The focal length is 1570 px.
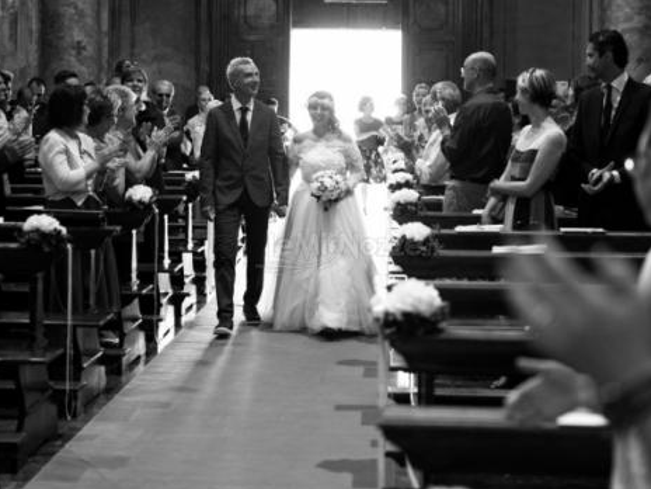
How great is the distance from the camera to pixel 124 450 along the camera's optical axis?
7790 millimetres

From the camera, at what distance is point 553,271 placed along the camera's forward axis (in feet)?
5.38

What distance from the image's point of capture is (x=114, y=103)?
1061 cm

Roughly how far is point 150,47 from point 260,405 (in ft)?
58.6

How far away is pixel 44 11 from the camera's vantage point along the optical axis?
21638mm

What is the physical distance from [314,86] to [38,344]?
2010 centimetres

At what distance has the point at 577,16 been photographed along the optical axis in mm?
24986

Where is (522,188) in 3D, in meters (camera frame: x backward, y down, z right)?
(-8.57, -0.30, 1.08)

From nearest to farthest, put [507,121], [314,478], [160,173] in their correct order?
[314,478] → [507,121] → [160,173]

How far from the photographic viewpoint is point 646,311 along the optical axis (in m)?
1.57

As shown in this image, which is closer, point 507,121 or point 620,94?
point 620,94

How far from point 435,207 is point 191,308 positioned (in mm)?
2252

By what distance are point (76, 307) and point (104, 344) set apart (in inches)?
39.4

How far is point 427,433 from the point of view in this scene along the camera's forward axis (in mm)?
3850

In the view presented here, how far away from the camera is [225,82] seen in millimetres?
26371

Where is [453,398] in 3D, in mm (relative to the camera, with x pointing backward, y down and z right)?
(-6809, 667, 557)

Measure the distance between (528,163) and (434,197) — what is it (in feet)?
14.3

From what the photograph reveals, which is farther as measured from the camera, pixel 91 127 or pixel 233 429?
pixel 91 127

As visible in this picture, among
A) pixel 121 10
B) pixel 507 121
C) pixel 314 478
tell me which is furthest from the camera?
pixel 121 10

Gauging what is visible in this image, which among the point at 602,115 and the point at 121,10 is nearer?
the point at 602,115

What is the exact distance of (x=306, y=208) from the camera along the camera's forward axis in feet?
40.3

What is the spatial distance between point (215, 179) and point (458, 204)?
1.99 m

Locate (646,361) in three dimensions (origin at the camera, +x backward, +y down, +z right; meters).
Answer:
(-1.57, 0.12, 0.32)
